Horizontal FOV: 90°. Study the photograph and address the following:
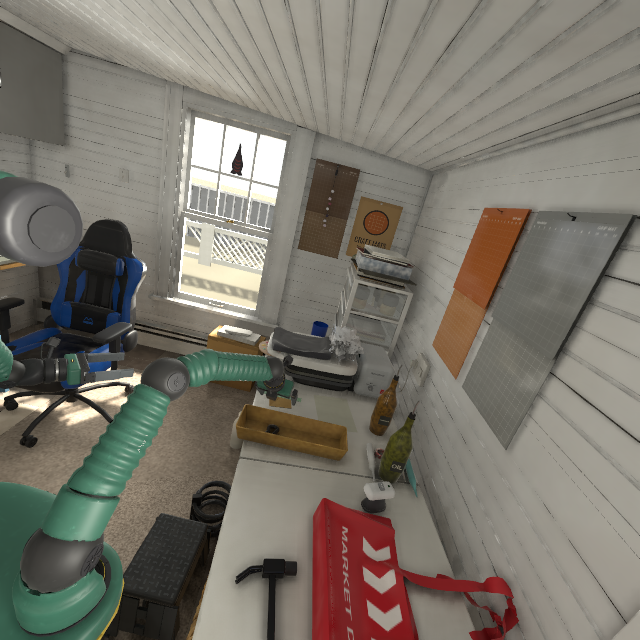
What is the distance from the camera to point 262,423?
4.216 feet

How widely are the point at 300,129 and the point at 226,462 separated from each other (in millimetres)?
2311

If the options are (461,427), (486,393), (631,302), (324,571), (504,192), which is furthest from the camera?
(504,192)

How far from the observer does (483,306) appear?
1.22m

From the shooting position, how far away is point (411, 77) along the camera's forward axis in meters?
1.01

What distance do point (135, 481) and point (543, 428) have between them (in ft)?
6.24

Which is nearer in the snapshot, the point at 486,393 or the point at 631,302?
the point at 631,302

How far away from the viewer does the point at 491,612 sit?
0.84 m

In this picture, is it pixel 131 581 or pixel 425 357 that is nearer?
pixel 131 581

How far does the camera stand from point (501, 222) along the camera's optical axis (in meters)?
1.24

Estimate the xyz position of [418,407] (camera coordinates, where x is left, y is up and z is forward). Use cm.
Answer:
(-50.2, -44.6, 163.4)

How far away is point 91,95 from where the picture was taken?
2306mm

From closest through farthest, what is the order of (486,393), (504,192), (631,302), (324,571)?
(631,302)
(324,571)
(486,393)
(504,192)

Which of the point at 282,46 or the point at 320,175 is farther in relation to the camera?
the point at 320,175

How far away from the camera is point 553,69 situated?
739 millimetres

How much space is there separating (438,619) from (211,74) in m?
2.43

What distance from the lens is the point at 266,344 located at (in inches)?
76.19

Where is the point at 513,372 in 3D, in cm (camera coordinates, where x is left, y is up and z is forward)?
(-59.0, -16.0, 97.8)

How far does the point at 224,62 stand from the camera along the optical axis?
4.790ft

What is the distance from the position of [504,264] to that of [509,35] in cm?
67.4

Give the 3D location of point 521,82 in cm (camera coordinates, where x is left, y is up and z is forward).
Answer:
(-52.4, 61.8, 83.4)

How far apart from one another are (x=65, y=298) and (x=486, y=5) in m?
2.42

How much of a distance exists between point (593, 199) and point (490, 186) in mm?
656
